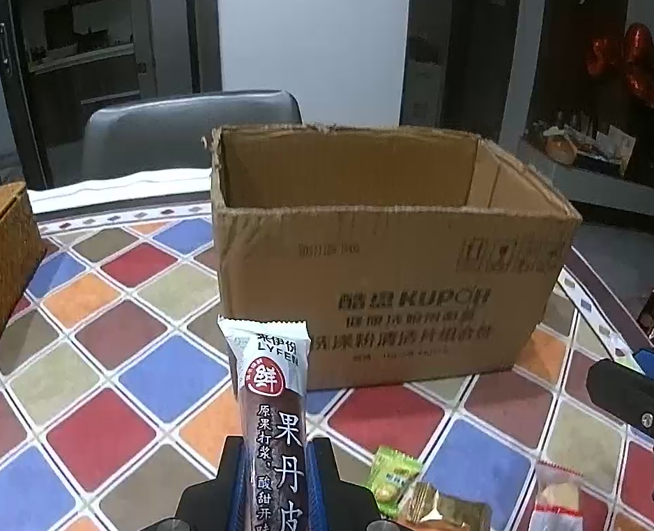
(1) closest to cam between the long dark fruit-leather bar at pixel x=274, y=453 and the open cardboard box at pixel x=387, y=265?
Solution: long dark fruit-leather bar
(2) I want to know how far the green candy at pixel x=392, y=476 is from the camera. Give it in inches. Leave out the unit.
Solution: 9.2
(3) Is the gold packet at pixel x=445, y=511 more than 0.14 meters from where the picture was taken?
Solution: yes
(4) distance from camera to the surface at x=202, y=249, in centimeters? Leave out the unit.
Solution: 44.9
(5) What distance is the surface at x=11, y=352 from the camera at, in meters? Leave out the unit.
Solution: 0.305
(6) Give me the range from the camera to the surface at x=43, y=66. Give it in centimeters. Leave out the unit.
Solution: 253.8
